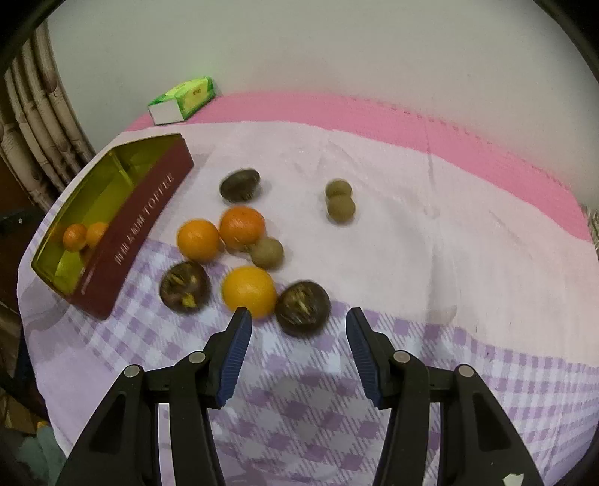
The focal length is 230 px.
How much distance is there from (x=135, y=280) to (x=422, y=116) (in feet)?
1.680

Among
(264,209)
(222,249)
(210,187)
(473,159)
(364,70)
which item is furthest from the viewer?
(364,70)

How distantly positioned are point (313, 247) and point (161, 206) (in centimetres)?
18.0

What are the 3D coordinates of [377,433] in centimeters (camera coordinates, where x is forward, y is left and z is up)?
(11.2, -5.3, -12.1)

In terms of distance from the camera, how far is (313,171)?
24.8 centimetres

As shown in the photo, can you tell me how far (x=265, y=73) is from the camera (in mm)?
367

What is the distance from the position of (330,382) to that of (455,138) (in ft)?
1.368

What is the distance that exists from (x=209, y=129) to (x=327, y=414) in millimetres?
420

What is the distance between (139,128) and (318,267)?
1.831 ft

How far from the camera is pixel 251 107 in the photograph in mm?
366

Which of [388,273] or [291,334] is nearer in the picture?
[291,334]

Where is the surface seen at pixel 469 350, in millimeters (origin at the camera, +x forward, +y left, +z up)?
(126, -129, -73)

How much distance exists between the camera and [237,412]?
4.95 inches

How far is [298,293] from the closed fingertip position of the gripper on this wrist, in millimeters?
22

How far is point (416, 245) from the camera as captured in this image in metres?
0.189

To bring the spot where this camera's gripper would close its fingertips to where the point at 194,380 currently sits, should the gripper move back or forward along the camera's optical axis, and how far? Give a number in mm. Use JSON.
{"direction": "back", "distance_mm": 67}

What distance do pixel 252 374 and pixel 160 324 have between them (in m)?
0.088

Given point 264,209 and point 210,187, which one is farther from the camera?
point 210,187

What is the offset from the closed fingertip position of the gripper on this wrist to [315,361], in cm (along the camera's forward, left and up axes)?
(1.5, -1.1, -3.7)

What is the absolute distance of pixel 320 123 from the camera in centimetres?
31.3

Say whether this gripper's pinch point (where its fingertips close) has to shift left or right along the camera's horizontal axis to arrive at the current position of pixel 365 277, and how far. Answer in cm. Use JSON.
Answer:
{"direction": "right", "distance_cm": 5.3}

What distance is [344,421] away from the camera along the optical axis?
0.121 metres

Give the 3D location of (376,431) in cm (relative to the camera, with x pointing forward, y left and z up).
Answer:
(11.3, -5.2, -12.0)

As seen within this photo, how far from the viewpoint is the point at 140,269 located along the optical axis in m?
0.190

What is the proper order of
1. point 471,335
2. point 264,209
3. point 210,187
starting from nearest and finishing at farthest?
point 471,335 → point 264,209 → point 210,187

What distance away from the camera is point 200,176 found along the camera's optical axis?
25.8 centimetres

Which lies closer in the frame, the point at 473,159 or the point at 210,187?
the point at 210,187
